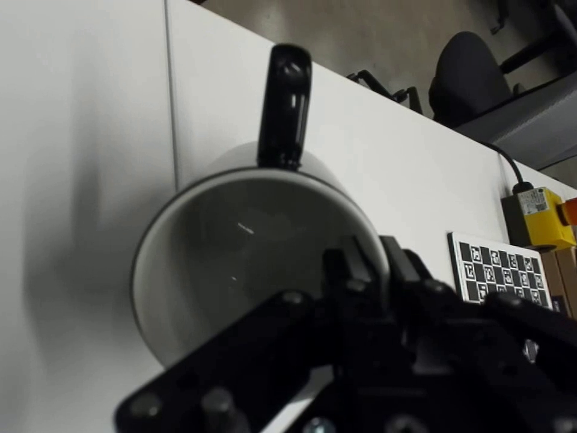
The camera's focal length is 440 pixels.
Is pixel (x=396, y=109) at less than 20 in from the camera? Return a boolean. true
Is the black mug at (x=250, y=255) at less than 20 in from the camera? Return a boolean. true
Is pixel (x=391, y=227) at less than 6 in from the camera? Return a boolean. false
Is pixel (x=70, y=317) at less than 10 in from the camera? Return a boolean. true
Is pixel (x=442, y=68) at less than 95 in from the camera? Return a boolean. true
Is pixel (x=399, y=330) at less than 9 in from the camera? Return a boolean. true
